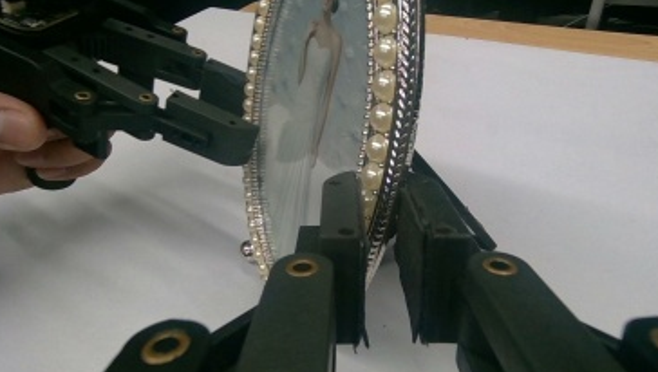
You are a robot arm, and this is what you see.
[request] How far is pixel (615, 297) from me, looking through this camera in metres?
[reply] 0.175
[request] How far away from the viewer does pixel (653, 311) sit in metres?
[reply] 0.168
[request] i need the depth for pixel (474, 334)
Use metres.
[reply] 0.070
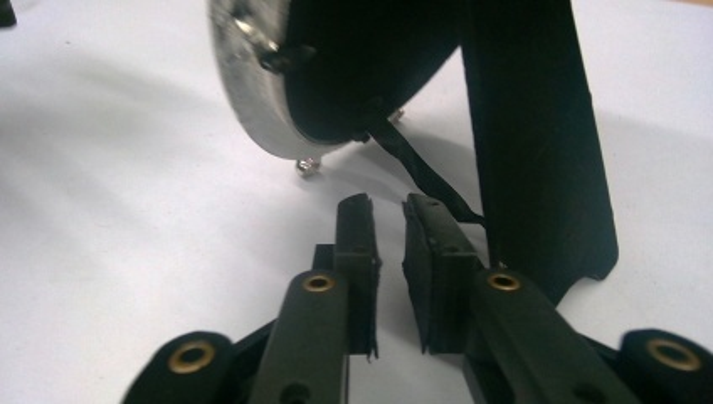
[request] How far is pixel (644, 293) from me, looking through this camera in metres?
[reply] 0.131
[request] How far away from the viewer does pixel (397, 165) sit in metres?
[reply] 0.180
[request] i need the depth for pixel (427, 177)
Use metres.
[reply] 0.165
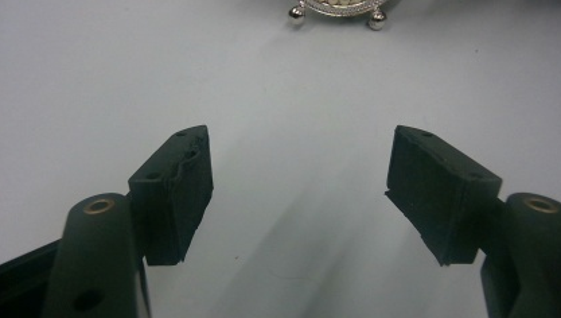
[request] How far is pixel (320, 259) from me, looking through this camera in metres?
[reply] 0.124
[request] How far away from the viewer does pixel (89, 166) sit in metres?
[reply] 0.157
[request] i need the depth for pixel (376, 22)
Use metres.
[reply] 0.204
